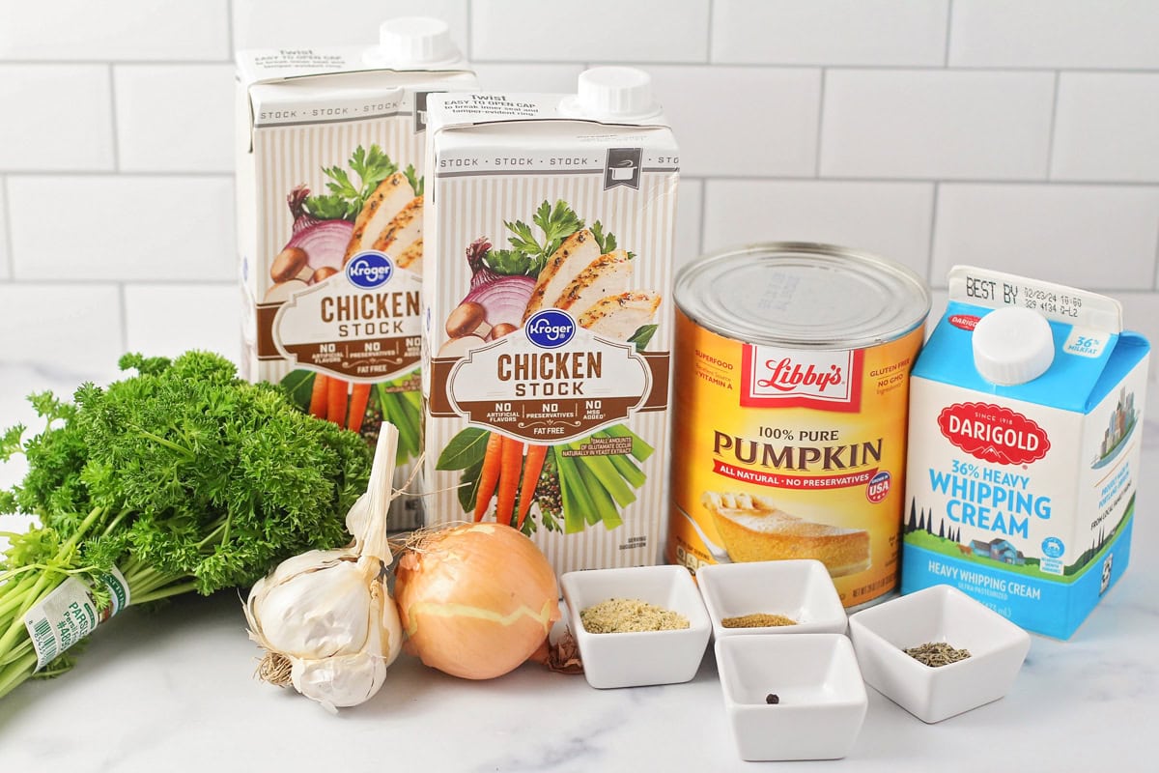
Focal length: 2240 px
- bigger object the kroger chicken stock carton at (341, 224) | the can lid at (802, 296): kroger chicken stock carton
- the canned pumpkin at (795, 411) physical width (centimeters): 9
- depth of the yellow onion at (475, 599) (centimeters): 83
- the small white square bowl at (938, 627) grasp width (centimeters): 6
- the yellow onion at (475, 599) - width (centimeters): 6
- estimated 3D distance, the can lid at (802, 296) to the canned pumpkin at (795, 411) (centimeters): 6
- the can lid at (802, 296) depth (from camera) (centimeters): 90
